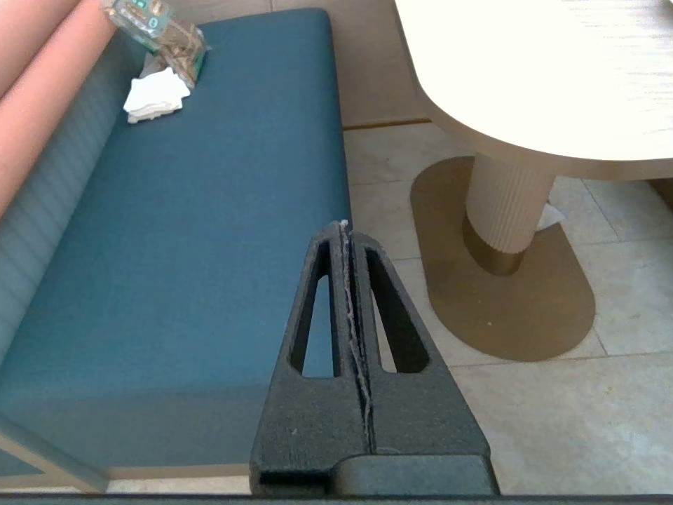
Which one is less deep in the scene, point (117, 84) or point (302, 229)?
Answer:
point (302, 229)
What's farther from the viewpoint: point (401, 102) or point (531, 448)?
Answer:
point (401, 102)
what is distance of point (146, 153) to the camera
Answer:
904 mm
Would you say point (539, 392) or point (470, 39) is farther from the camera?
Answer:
point (539, 392)
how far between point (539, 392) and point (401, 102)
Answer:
1031 mm
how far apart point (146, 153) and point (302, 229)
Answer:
412 mm
